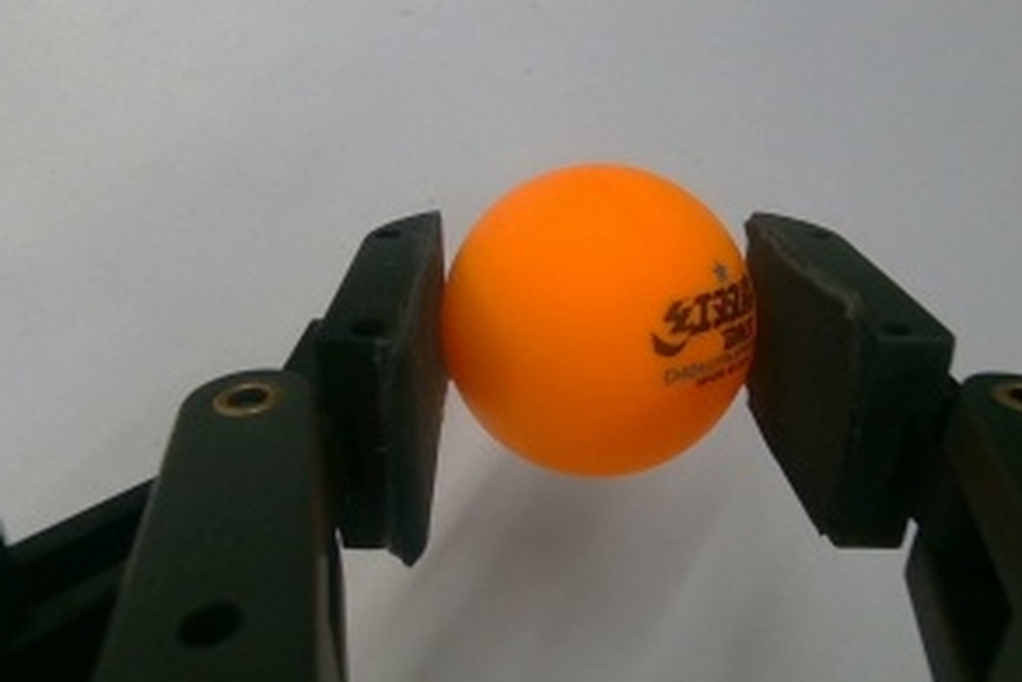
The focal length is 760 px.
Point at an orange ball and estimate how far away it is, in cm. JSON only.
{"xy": [600, 323], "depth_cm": 8.9}
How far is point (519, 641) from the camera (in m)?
0.131
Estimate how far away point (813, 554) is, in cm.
14.5
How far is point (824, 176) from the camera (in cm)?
19.3
